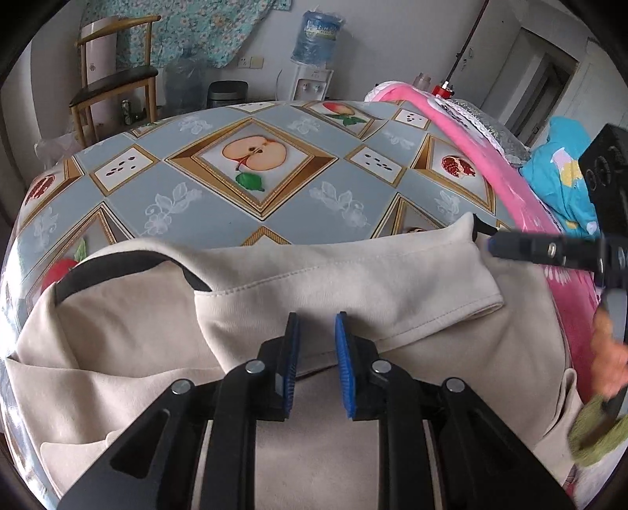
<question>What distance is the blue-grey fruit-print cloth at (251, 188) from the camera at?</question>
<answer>It's roughly 19.4 cm from the lens.</answer>
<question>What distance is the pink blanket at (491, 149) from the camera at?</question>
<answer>It's roughly 44.3 cm from the lens.</answer>
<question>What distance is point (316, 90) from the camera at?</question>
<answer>It's roughly 129.7 cm from the lens.</answer>
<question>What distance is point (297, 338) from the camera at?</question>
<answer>It's roughly 10.2 cm from the lens.</answer>
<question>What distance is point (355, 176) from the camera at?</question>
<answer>It's roughly 24.1 cm from the lens.</answer>
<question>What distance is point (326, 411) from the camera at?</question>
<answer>It's roughly 10.0 cm from the lens.</answer>
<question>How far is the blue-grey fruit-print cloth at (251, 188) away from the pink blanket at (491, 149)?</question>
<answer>Around 61.3 cm, point to point.</answer>
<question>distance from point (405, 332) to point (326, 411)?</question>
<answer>About 6.0 cm apart.</answer>
